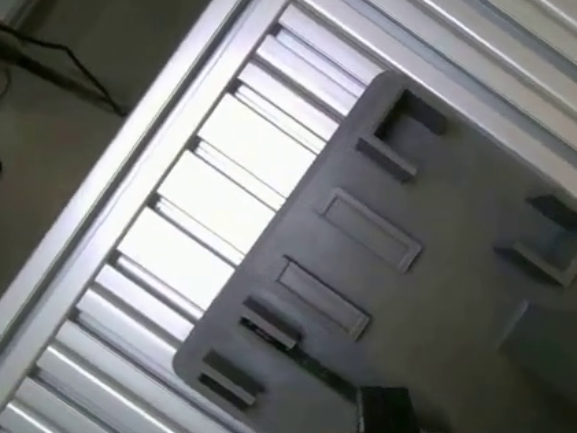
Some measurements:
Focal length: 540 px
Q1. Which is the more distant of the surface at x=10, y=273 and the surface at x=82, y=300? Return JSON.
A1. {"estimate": "surface at x=10, y=273"}

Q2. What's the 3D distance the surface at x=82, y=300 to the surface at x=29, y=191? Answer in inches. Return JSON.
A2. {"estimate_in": 38.5}

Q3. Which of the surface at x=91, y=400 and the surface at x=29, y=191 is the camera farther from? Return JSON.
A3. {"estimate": "surface at x=29, y=191"}

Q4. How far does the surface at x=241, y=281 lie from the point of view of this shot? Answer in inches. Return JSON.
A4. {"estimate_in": 11.9}

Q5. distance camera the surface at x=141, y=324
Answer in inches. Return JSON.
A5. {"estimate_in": 12.4}

